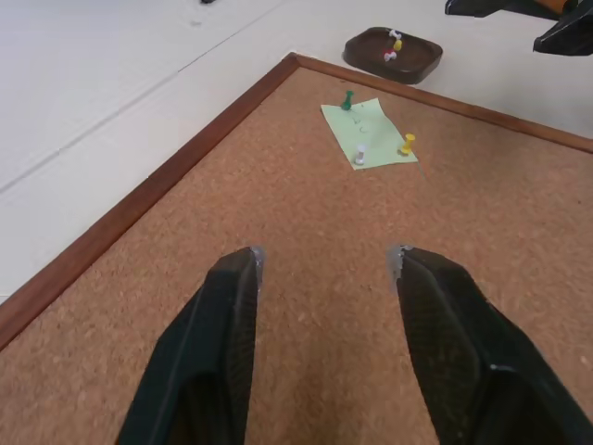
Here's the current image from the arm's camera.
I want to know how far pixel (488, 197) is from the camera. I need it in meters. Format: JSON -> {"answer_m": 0.242}
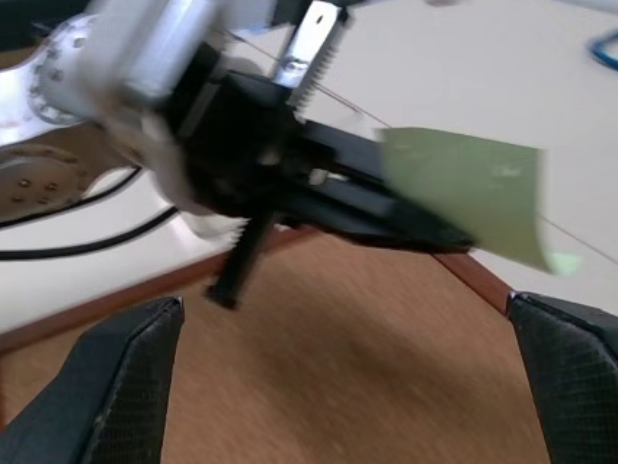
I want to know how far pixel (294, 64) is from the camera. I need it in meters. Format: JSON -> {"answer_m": 0.203}
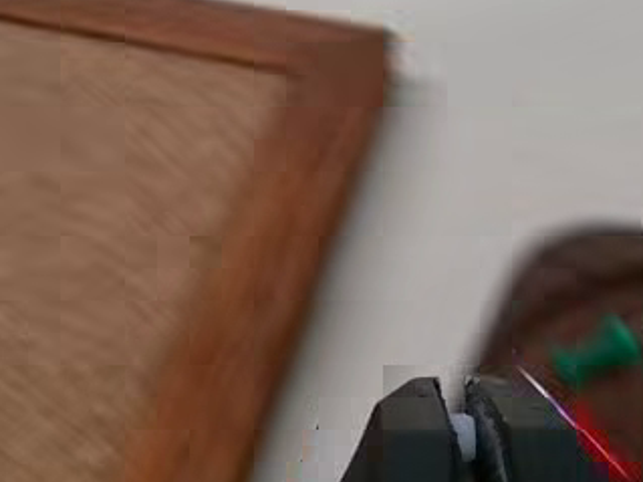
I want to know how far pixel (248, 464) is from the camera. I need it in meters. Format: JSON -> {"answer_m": 0.133}
